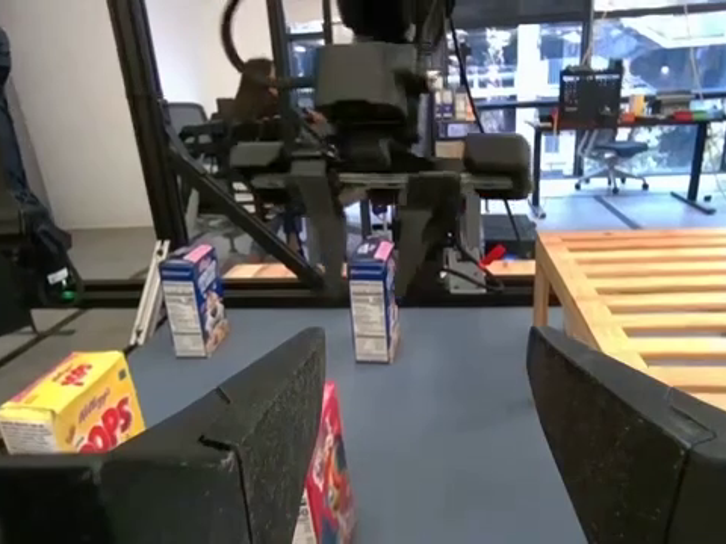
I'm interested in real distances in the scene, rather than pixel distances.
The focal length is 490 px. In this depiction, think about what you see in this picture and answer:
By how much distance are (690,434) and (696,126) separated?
4.224m

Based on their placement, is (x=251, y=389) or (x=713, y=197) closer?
(x=251, y=389)

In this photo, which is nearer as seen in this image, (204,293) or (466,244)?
(204,293)

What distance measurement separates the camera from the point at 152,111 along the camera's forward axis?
0.627 m

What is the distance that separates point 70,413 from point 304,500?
0.163 metres

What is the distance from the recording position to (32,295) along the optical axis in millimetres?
752

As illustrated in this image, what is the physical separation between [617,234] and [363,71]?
0.259m

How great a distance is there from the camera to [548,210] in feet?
11.355

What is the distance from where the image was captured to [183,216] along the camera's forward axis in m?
0.686

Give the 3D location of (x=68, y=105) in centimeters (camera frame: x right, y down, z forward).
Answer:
(-199.2, -113.4, 340.4)

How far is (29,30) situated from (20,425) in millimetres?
3908

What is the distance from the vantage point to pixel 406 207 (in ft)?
0.968

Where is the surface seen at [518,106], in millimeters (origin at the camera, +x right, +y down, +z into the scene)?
(1116, -1192, 3453)

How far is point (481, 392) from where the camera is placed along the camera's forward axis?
18.92 inches

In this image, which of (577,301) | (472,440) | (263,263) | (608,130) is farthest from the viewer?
(608,130)

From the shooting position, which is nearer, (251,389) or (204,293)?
(251,389)

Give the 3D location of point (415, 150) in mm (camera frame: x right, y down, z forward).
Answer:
(32, -74, 295)

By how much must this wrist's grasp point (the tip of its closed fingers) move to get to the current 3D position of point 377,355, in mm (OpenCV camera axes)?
(-1, 74, 429)

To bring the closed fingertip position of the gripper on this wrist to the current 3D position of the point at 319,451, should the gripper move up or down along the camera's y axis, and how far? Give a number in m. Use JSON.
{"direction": "down", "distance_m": 0.082}

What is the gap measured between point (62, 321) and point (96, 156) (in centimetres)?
151.3

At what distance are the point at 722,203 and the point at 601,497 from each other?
13.372 feet

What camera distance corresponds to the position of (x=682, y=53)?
3326mm

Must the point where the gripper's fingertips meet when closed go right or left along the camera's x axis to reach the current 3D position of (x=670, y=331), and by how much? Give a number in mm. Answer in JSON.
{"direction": "right", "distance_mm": 144}

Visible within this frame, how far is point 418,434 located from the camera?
0.430 meters

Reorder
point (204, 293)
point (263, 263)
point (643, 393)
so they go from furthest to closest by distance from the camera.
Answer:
point (263, 263) > point (204, 293) > point (643, 393)

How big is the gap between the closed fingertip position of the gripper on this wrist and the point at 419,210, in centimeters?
18.8

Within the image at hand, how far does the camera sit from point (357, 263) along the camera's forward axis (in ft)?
1.685
